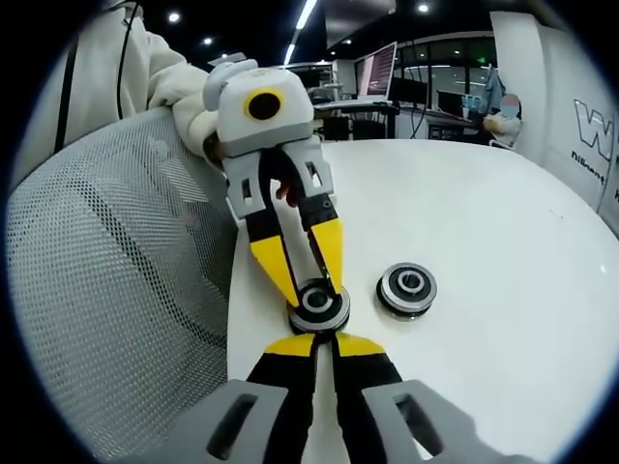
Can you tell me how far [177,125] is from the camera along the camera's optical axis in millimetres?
198

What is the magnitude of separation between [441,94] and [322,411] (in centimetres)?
383.9

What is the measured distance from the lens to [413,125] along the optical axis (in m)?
1.666

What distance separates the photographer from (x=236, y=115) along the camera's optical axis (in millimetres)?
108

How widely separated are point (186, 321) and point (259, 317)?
0.069 meters

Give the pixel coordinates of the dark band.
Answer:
(395, 282)

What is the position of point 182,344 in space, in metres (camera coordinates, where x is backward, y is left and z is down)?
(-0.120, 0.108, 0.085)

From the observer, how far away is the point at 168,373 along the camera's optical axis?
0.305ft

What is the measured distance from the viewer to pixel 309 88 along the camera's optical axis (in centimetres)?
298.1

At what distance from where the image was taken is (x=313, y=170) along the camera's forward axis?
5.92 inches

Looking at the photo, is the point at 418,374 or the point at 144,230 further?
the point at 144,230

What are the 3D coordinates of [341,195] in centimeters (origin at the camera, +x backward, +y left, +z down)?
(-27.3, -3.2, -5.7)

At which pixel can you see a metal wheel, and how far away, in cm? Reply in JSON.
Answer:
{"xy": [320, 305], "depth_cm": 12.6}

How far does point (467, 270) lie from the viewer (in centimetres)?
15.2

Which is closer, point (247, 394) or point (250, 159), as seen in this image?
point (247, 394)

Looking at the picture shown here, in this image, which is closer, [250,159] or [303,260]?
[250,159]

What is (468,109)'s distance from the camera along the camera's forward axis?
1549mm

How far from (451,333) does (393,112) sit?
800mm

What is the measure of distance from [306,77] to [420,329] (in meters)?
4.133
